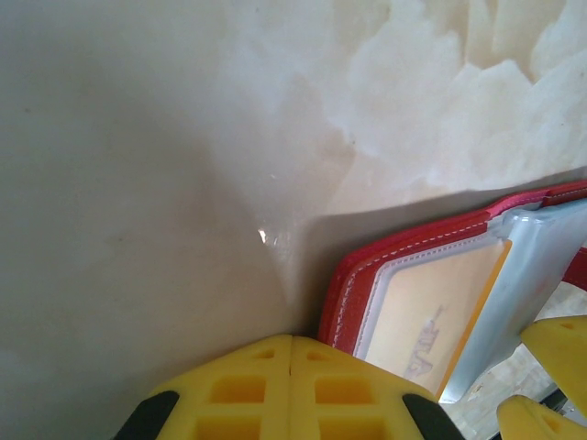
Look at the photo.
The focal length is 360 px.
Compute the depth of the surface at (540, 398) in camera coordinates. 386 mm
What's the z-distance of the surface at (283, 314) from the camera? 86 mm
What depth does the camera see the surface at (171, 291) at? 66 mm
